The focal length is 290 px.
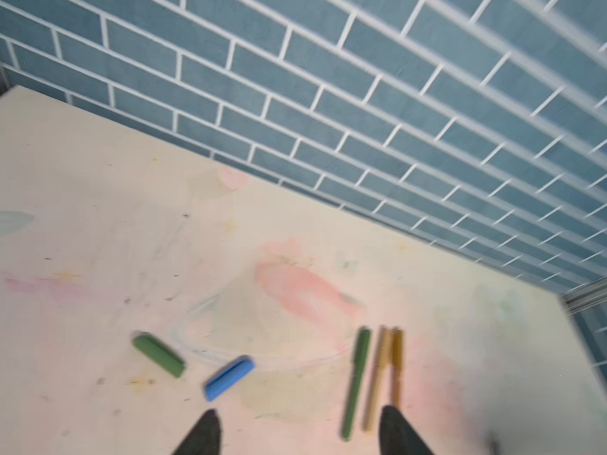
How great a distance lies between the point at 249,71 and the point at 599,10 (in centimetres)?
39.5

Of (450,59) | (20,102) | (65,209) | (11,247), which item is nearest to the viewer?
(11,247)

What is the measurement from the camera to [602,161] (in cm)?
46.3

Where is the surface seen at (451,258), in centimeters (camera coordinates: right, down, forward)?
(31.2, 6.5, 61.1)

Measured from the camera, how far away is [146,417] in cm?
25.8

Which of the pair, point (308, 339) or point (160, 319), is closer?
point (160, 319)

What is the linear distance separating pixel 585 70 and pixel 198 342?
0.555 m

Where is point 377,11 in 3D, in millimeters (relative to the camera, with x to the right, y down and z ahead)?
(83, -226, 350)

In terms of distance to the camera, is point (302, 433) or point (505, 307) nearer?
point (302, 433)

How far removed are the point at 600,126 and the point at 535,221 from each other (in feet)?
0.588

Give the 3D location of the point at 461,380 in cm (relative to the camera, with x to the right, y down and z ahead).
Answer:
(24.6, 22.3, 43.5)

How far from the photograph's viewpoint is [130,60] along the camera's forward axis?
0.403 metres

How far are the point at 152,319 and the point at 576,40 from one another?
0.566 meters

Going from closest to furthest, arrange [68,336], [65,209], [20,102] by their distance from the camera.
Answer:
[68,336]
[65,209]
[20,102]

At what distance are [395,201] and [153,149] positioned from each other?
0.418 meters

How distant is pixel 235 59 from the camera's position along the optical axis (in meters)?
0.394

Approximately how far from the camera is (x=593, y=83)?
388 millimetres

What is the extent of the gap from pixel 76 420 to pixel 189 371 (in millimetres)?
99

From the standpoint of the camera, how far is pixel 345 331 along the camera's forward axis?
1.315 feet

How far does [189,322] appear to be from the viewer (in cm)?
32.5

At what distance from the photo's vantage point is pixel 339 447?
309 millimetres

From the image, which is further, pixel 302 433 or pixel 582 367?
pixel 582 367

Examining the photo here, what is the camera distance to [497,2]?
0.339m
